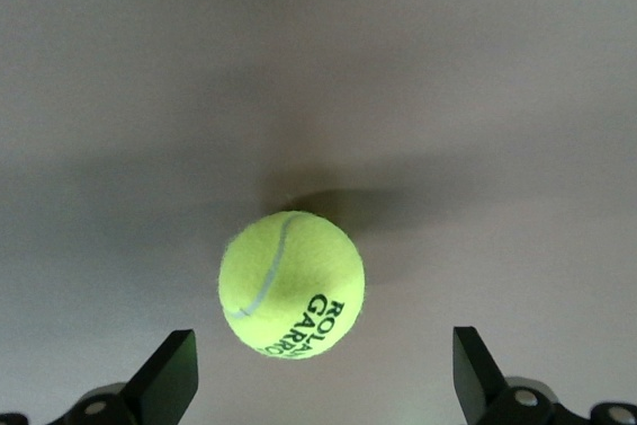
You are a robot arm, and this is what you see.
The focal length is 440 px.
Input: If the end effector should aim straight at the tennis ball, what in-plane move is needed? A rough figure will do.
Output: Needs 14 mm left and 21 mm up to point at the tennis ball.
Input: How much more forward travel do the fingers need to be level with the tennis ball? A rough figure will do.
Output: About 13 mm.
